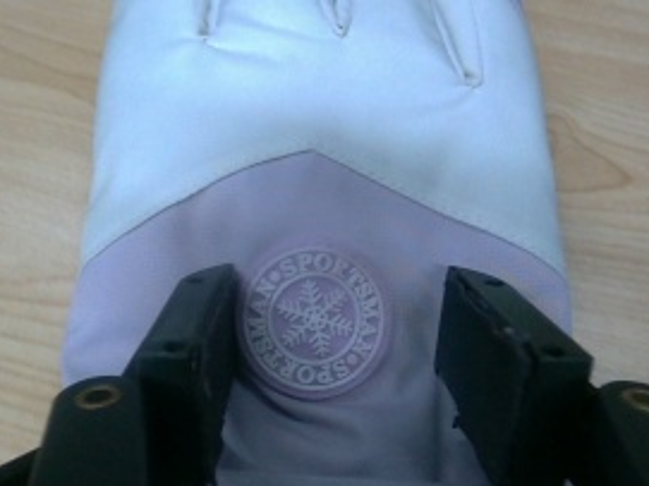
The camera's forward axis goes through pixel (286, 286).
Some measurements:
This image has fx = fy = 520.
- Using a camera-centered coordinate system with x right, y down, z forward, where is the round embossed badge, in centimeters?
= (0.5, 0.3, 8.9)
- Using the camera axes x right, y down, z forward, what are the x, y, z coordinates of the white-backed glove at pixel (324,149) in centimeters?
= (0.8, -2.8, 10.5)
